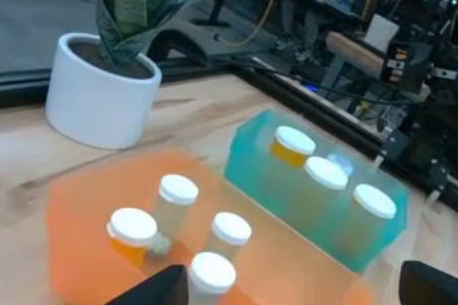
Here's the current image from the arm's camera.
Please estimate how far the round white cap at [211, 268] lies ahead of the gripper tips along its pointing axis. Measure in inches.
5

so is the round white cap at [211, 268] left of the tool tip or what
Write 1 for yes and 0 for no.
1

